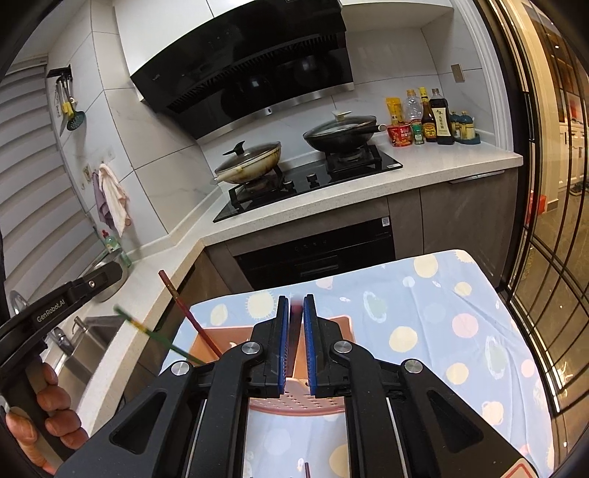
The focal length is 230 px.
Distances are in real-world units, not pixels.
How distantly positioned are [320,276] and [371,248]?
8.92 inches

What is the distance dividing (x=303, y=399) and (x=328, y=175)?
0.797 meters

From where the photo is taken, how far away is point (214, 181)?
1276 mm

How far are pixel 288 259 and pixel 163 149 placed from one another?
0.766m

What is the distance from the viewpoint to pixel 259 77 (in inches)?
32.26

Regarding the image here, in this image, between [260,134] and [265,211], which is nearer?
[265,211]

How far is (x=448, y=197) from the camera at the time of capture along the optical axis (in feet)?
2.141

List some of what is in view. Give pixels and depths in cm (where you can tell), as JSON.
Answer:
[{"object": "basket", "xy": [295, 403], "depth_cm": 22.9}, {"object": "blurred dark red chopstick", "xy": [295, 338]}]

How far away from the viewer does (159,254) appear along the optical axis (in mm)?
835

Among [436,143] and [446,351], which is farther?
[436,143]

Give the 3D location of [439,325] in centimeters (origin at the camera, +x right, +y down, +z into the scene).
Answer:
(22.7, 12.5, 29.4)

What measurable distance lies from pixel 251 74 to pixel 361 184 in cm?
71.7

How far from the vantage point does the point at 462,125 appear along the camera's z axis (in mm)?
715

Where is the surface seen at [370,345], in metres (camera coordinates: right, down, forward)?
(0.115, 0.153, 0.318)

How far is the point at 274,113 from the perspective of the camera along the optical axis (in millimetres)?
1052

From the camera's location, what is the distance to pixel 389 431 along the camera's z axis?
0.037 m

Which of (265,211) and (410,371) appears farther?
(265,211)

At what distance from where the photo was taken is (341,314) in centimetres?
39.1
